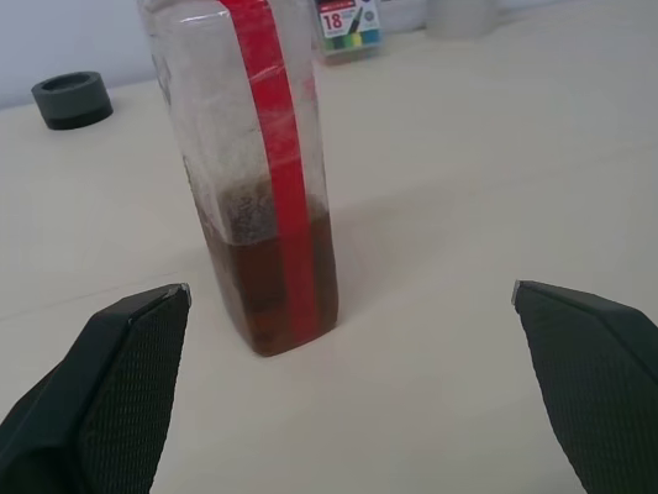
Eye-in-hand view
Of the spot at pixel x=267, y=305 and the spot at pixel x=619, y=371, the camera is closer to the spot at pixel x=619, y=371.
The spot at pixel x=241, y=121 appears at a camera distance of 152 mm.
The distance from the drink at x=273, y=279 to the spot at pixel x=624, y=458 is 133 mm.
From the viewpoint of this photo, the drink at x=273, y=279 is 185 mm away.
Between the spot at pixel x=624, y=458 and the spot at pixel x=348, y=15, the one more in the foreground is the spot at pixel x=624, y=458.
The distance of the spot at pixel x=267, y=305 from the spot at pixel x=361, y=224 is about 96 mm.
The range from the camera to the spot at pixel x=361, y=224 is 268 mm.
